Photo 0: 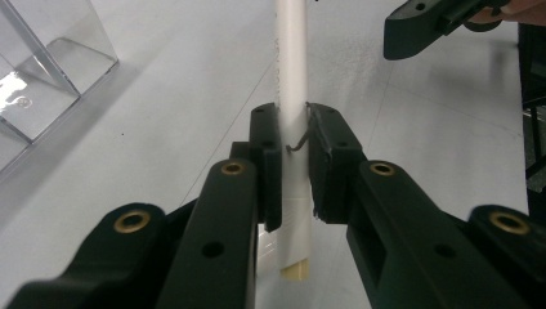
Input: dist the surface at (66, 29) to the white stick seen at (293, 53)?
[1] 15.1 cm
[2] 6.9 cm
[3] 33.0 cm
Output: [1] 15.1 cm
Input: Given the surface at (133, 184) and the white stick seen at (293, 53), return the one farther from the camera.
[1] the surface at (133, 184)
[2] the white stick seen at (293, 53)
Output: [1] the surface at (133, 184)
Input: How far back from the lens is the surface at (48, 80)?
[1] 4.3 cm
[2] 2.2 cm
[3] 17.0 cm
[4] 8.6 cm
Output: [3] 17.0 cm
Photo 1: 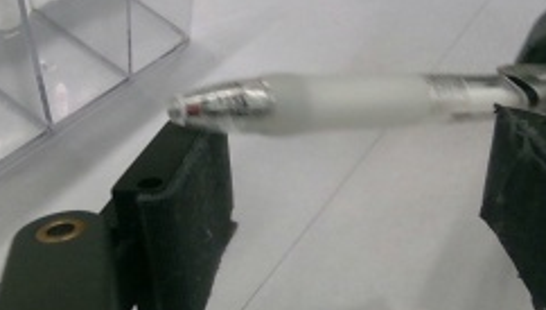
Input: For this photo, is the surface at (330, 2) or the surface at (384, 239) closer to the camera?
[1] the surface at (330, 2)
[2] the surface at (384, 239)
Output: [2] the surface at (384, 239)
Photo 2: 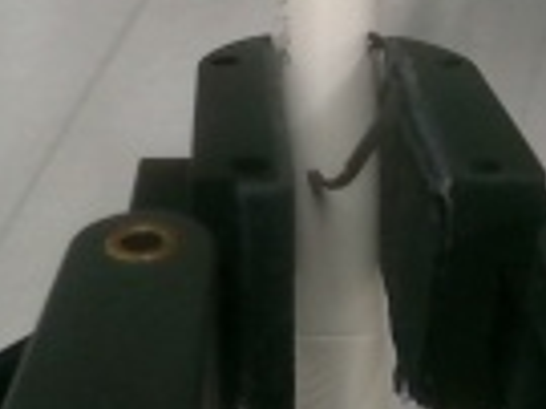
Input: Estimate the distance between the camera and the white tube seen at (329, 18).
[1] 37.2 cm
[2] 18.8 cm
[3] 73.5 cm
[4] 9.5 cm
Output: [4] 9.5 cm
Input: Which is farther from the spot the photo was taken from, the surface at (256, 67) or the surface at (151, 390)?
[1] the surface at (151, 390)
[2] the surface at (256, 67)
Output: [2] the surface at (256, 67)
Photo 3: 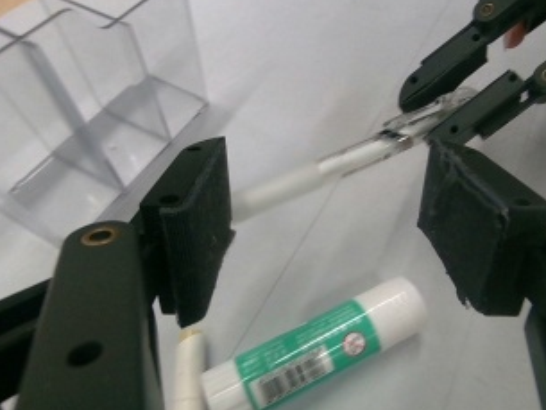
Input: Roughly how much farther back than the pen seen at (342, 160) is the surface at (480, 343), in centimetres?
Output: 2.4 cm
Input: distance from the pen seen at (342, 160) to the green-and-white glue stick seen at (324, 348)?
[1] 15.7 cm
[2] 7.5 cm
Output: [2] 7.5 cm
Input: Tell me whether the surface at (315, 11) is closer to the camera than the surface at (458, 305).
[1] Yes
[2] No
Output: [2] No
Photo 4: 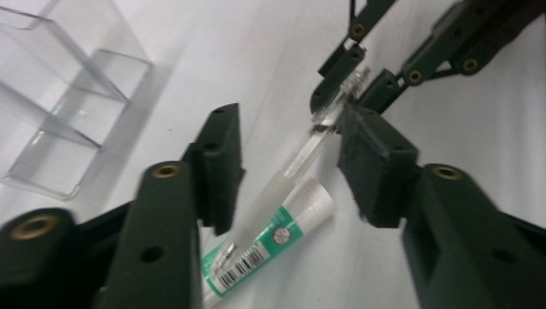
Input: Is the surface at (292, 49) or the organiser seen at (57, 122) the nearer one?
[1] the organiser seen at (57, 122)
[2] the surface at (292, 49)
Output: [1] the organiser seen at (57, 122)
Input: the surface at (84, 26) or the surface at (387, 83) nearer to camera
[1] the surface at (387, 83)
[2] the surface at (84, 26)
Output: [1] the surface at (387, 83)
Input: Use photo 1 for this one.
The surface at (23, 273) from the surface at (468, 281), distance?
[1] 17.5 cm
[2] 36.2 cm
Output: [1] 17.5 cm
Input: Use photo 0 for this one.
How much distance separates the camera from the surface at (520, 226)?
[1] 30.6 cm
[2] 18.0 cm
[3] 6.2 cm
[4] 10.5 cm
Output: [3] 6.2 cm
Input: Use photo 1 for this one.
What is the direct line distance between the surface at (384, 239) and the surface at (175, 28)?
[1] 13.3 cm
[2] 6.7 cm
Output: [1] 13.3 cm
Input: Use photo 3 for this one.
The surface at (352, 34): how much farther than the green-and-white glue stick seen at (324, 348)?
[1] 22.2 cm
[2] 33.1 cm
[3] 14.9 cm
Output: [3] 14.9 cm
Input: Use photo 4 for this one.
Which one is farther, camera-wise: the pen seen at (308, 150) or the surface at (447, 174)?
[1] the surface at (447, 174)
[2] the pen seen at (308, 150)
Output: [2] the pen seen at (308, 150)
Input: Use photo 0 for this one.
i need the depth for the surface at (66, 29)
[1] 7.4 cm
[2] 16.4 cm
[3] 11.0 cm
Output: [2] 16.4 cm
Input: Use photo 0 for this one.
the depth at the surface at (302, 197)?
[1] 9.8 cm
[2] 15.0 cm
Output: [1] 9.8 cm
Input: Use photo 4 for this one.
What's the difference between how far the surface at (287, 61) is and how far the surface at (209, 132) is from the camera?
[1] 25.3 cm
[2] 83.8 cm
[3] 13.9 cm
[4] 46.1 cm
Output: [3] 13.9 cm
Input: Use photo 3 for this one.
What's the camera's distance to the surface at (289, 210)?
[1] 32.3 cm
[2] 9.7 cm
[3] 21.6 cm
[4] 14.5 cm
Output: [3] 21.6 cm
